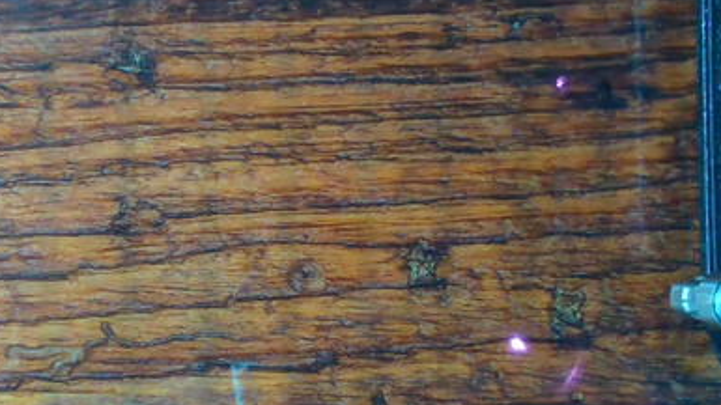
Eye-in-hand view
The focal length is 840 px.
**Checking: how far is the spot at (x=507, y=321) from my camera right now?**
43.3 centimeters

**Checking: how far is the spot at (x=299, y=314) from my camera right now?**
42.3 centimeters

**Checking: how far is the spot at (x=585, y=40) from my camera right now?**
44.2 centimeters

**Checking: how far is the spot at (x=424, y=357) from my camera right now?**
42.8 centimeters

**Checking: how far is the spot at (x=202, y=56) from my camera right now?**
42.3 centimeters

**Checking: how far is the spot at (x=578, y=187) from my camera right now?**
43.9 centimeters

